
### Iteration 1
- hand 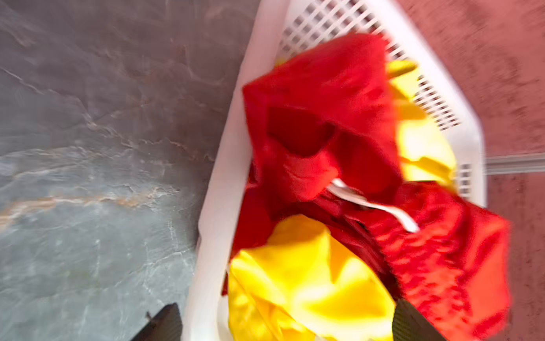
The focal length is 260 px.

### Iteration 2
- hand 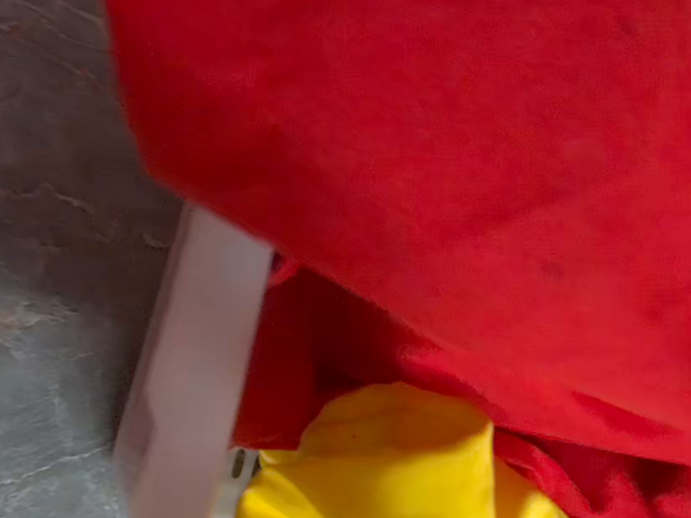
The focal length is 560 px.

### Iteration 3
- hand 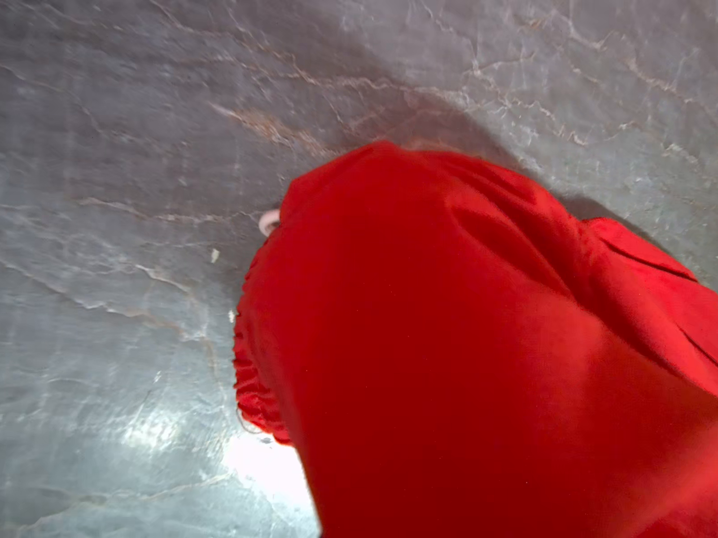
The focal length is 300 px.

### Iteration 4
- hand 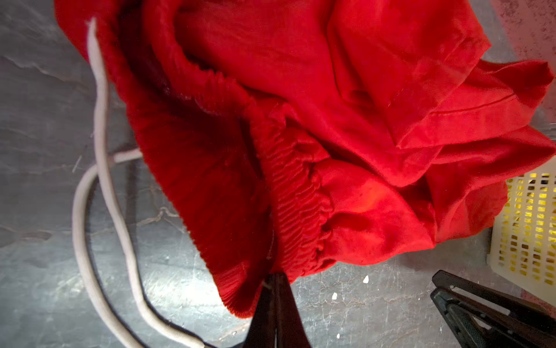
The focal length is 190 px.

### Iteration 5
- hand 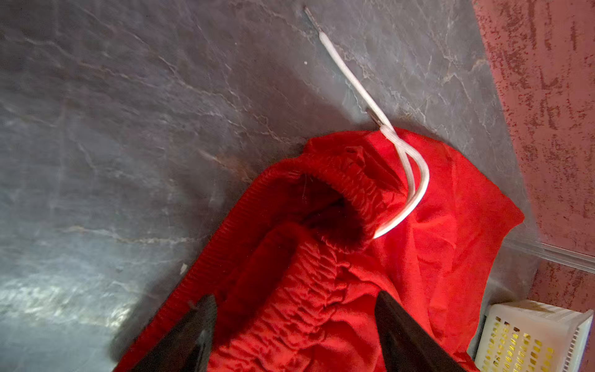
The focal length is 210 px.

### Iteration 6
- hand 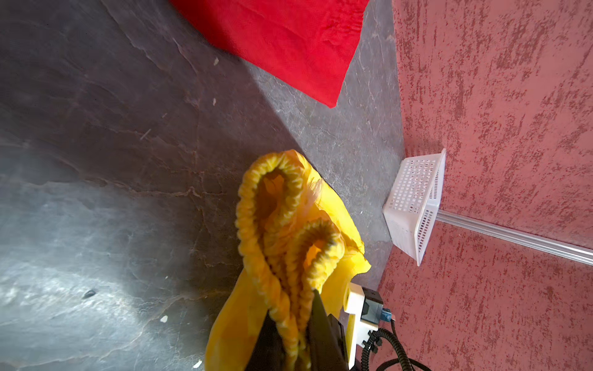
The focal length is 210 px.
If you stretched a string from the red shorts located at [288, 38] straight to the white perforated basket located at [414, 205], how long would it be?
About 51.4 centimetres

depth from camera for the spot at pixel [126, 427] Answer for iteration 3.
About 14.9 centimetres

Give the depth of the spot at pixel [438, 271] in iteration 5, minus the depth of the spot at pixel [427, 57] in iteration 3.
5.3 centimetres

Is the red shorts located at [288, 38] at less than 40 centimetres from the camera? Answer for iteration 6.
Yes

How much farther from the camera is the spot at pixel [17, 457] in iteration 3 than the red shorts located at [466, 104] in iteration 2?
5.4 centimetres

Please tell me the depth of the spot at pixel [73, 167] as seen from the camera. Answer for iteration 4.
About 11.1 centimetres

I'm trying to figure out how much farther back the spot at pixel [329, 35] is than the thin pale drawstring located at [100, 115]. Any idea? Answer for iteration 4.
About 2.4 centimetres

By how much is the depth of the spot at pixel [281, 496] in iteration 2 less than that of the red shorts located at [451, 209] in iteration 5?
12.3 centimetres

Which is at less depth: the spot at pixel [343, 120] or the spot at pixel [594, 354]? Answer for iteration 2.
The spot at pixel [343, 120]

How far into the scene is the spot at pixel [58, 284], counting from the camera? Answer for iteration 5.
About 10.0 centimetres

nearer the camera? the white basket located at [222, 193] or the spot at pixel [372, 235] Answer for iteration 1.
The white basket located at [222, 193]

